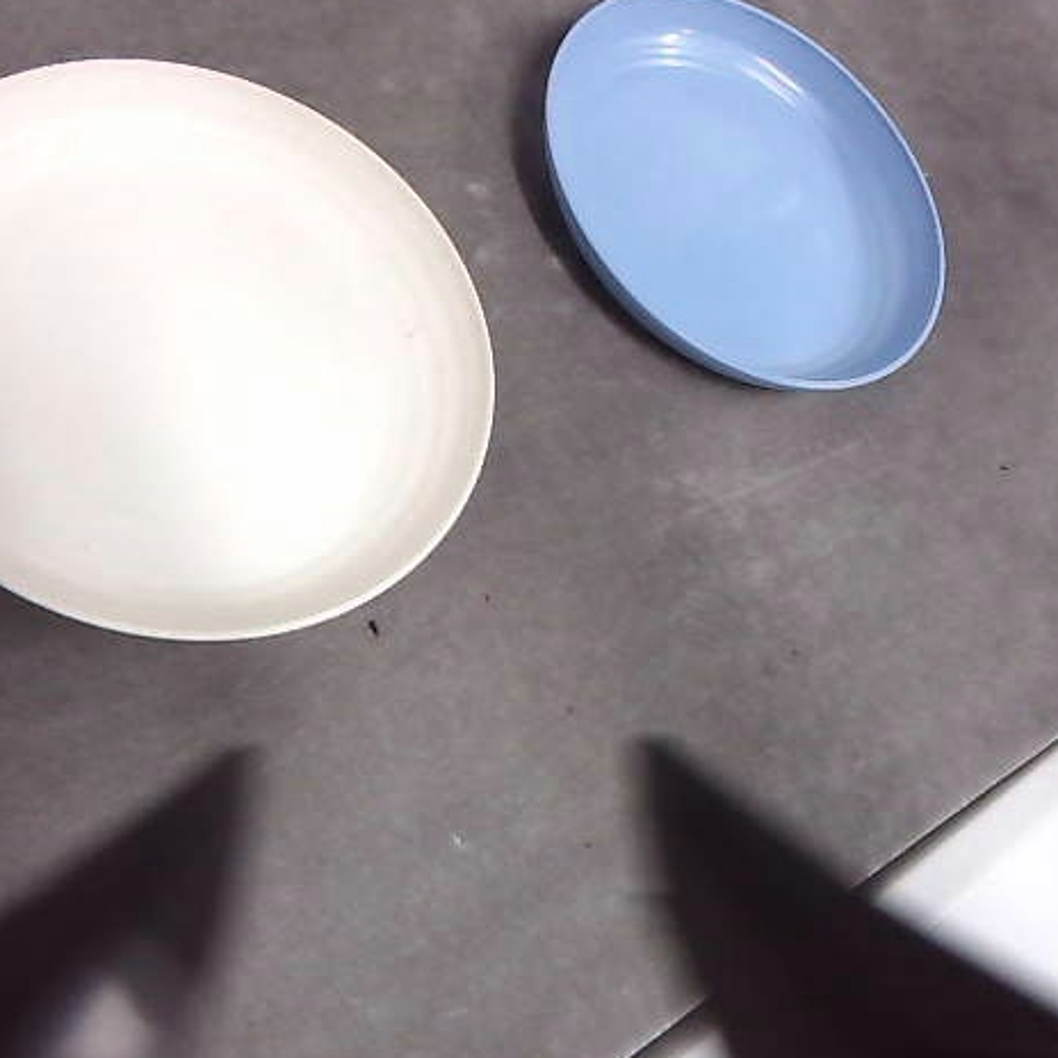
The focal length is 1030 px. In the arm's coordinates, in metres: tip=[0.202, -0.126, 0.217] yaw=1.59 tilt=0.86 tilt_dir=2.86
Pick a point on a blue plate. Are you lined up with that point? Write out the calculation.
Blue plate: at (746, 185)
Going straight down, the gripper lands at: (227, 918)
Offset right in the image ≈ 0.207 m
Offset up in the image ≈ 0.319 m
Image right, in the arm's axes = (cos(yaw), sin(yaw)) = (cos(1.59), sin(1.59)) = (-0.019, 1.000)
Image up, in the arm's axes = (-sin(yaw), cos(yaw)) = (-1.000, -0.019)
Move = offset right × image right + offset up × image up = 0.207 × (-0.019, 1.000) + 0.319 × (-1.000, -0.019) = (-0.323, 0.201) m
New position = tip + move = (0.202, -0.126) + (-0.323, 0.201) = (-0.121, 0.075) m
Length of the move = √((-0.323)² + 0.201²) = 0.380 m
Lined up (within 0.02 m)? 0.380 ≥ 0.02, so no
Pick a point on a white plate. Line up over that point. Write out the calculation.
White plate: at (156, 350)
Going straight down, the gripper lands at: (227, 918)
Offset right in the image ≈ -0.041 m
Offset up in the image ≈ 0.174 m
Image right, in the arm's axes = (cos(yaw), sin(yaw)) = (cos(1.59), sin(1.59)) = (-0.019, 1.000)
Image up, in the arm's axes = (-sin(yaw), cos(yaw)) = (-1.000, -0.019)
Move = offset right × image right + offset up × image up = -0.041 × (-0.019, 1.000) + 0.174 × (-1.000, -0.019) = (-0.173, -0.044) m
New position = tip + move = (0.202, -0.126) + (-0.173, -0.044) = (0.029, -0.170) m
Length of the move = √((-0.173)² + (-0.044)²) = 0.179 m
Already lined up (within 0.02 m)? 0.179 ≥ 0.02, so no
